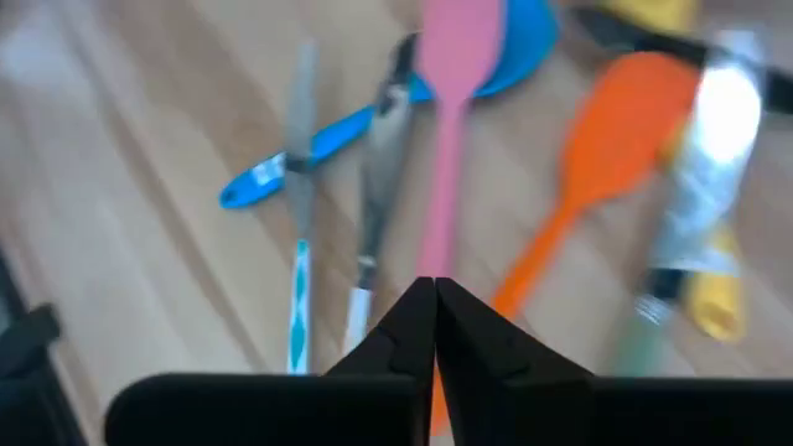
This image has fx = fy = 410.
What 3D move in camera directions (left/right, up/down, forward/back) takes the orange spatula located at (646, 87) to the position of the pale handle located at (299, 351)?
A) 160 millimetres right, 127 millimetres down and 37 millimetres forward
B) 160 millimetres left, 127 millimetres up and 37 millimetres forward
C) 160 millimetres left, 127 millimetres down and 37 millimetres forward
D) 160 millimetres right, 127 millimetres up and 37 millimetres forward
C) 160 millimetres left, 127 millimetres down and 37 millimetres forward
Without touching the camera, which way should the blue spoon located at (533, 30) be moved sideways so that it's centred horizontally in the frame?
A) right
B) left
B) left
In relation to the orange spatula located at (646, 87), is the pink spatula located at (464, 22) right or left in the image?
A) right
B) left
B) left
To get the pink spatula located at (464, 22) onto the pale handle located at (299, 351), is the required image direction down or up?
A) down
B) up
A) down
